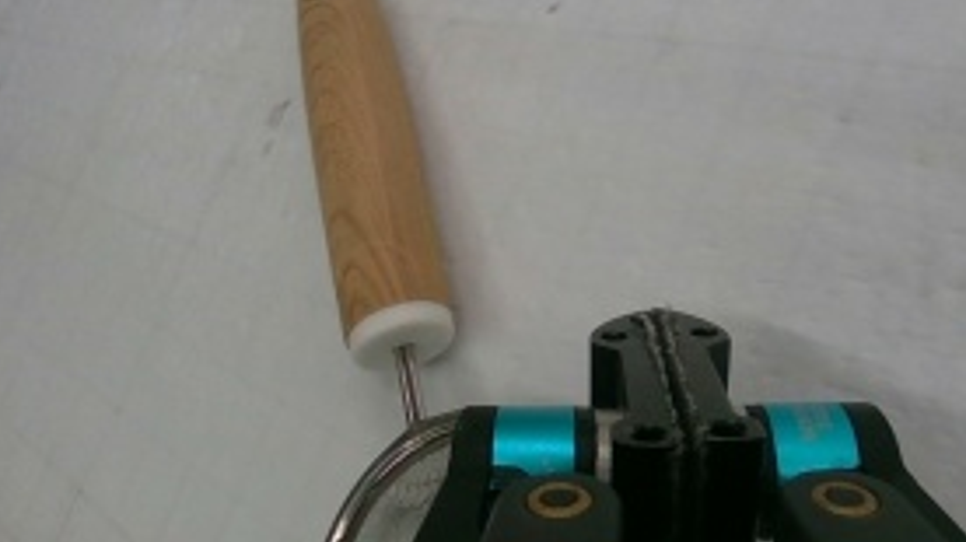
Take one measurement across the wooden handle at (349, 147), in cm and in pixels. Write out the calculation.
Actual size: about 2.2 cm
Opposite edges: (312, 154), (415, 136)
Size in pixels = sqrt((415 - 312)^2 + (154 - 136)^2) = 105 px
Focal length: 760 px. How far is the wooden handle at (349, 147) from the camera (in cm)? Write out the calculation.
Depth = focal length * actual size / size in pixels = 760 * 2.2 / 105 = 15.9 cm
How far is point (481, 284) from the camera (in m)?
0.15
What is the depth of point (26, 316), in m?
0.24
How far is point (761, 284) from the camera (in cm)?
12.1
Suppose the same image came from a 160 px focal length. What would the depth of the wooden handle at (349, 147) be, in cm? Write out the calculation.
Depth = focal length * actual size / size in pixels = 160 * 2.2 / 105 = 3.4 cm
